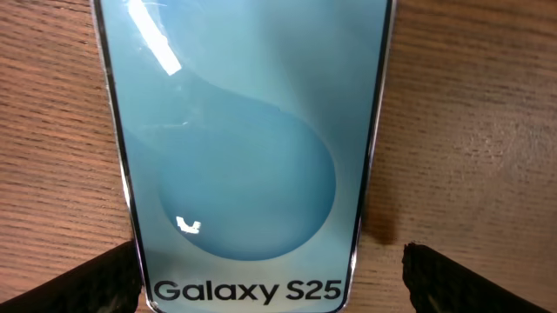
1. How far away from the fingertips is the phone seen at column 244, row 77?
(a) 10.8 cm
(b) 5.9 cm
b
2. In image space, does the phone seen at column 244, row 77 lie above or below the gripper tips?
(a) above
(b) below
a
